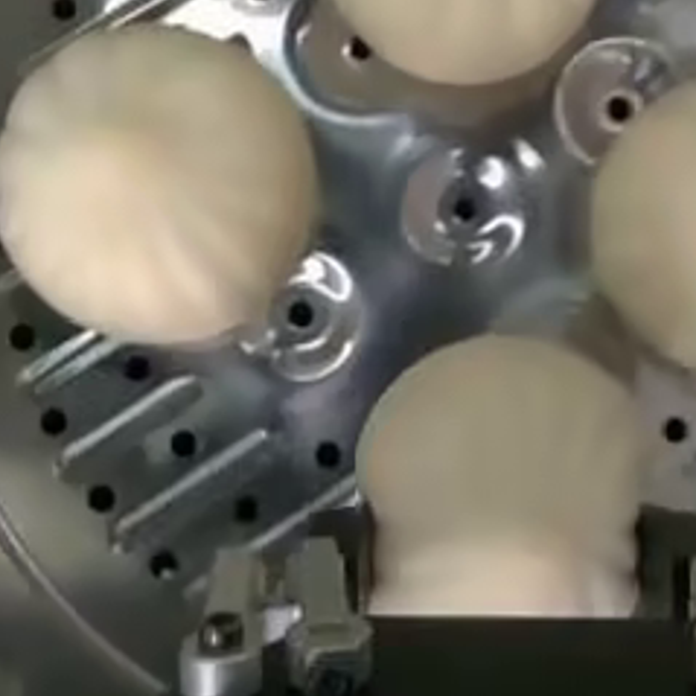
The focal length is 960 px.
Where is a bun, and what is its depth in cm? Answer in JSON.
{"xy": [502, 461], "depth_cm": 21.6}
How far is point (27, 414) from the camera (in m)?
0.245
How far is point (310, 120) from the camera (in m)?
0.257
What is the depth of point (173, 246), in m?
0.210
